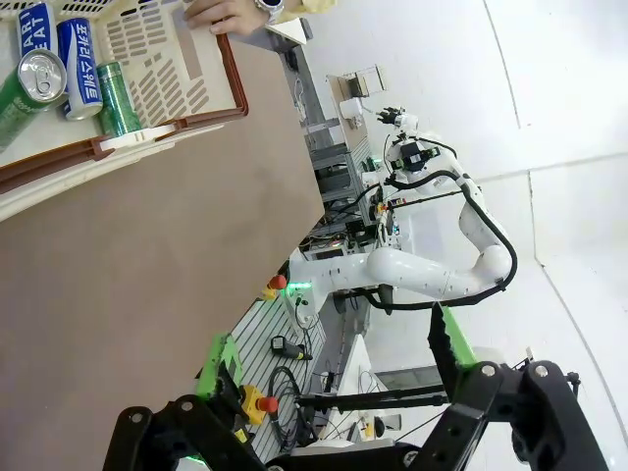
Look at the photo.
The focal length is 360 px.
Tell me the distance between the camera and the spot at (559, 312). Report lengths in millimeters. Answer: 3223 mm, roughly.
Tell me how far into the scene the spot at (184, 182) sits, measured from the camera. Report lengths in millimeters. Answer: Close to 587 mm.
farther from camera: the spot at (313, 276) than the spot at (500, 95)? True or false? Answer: false
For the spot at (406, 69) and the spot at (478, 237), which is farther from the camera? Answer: I'd go with the spot at (406, 69).
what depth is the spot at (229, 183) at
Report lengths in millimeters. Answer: About 725 mm.
